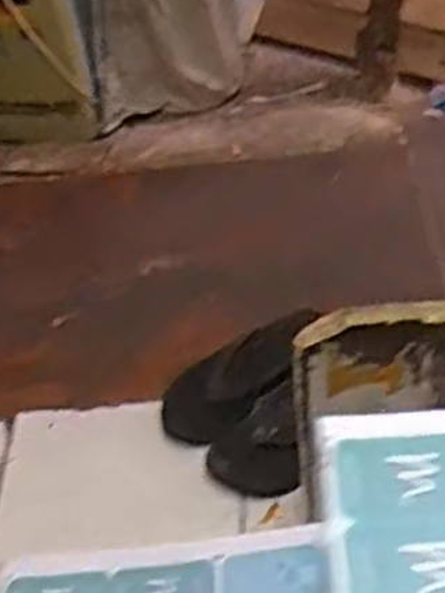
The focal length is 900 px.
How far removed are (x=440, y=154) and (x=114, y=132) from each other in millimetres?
603

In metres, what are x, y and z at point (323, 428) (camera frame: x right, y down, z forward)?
(0.061, 0.078, 0.543)

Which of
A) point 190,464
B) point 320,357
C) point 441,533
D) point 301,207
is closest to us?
point 441,533

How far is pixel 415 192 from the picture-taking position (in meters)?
1.519

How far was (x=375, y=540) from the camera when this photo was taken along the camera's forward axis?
48.9 cm

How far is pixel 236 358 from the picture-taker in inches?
46.16

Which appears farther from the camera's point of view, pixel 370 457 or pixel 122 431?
pixel 122 431

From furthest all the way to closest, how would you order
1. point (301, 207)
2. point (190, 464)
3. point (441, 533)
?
point (301, 207) → point (190, 464) → point (441, 533)

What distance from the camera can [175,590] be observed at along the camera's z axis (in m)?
0.840

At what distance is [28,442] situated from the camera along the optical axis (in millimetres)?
1208

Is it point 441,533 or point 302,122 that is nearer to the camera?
point 441,533

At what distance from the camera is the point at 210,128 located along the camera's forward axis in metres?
1.690

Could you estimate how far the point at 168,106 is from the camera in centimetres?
168.9

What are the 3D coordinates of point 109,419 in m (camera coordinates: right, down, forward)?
(-0.147, 0.159, 1.212)

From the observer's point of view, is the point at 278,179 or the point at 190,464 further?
the point at 278,179

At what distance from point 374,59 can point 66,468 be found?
91.9 centimetres

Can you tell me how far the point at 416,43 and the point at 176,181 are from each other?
52.3 cm

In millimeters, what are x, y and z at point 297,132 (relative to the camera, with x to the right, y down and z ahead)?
(136, -300, 1613)

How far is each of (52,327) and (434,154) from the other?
719 millimetres

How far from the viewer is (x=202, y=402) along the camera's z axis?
116.7 cm

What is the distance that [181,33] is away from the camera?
1.568 m

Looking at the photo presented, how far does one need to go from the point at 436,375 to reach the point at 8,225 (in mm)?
951

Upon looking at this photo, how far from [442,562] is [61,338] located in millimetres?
971
